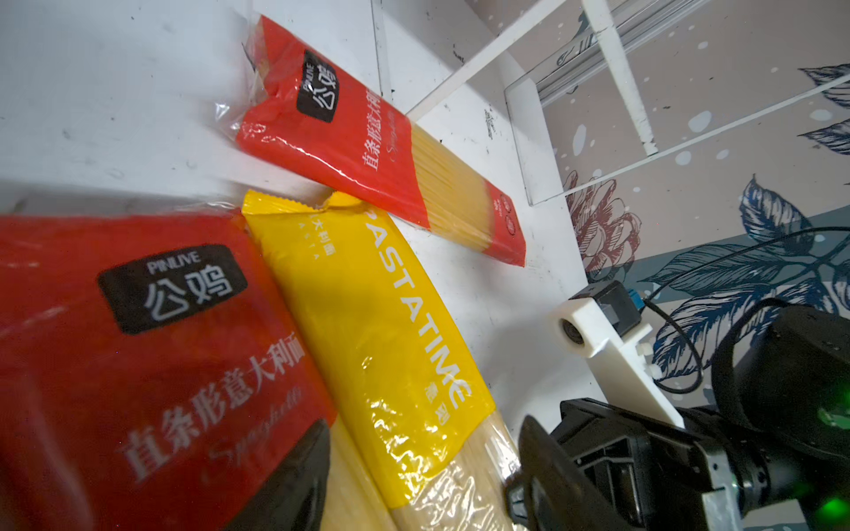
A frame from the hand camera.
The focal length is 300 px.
Suppose a hand presses on the camera-view left side of the red spaghetti pack at (320, 126) and shoves it sideways; will the red spaghetti pack at (320, 126) go away from the gripper or toward the gripper?
(A) away from the gripper (B) toward the gripper
Answer:
(B) toward the gripper
When a scanner sweeps this picture from top to bottom, does it reach the top yellow pack at (385, 341) earlier than the red spaghetti pack at (320, 126)?
(A) no (B) yes
Answer:
(A) no
